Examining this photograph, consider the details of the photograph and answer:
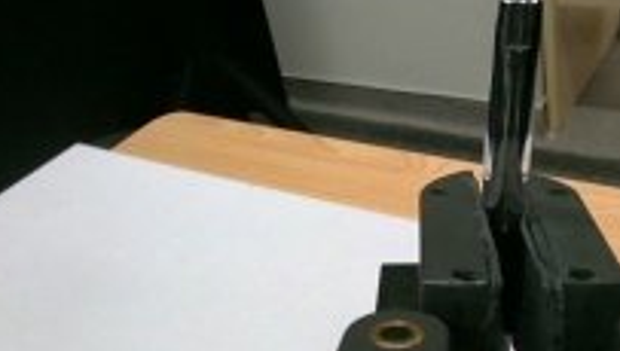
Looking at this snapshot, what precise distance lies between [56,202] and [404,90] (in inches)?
49.66

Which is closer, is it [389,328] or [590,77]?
[389,328]

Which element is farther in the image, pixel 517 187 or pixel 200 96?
pixel 200 96

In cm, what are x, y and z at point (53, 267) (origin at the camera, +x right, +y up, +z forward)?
(-16.6, -6.1, 47.8)

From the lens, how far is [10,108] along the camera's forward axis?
1425 mm

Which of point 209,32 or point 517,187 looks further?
point 209,32

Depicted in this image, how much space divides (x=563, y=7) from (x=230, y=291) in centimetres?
121.8

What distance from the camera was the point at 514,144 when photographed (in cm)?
9.2

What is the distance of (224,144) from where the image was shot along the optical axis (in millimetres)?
599

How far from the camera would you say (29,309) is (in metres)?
0.444

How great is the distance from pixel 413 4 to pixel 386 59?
0.581ft

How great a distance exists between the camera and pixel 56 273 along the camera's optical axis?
47.0 centimetres

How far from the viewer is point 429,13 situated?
1538 millimetres

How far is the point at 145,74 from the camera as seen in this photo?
5.348ft

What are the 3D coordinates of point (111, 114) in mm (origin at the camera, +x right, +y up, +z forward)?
(-433, 136, 1601)

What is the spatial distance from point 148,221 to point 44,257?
70 mm

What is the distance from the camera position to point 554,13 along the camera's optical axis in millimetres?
1395
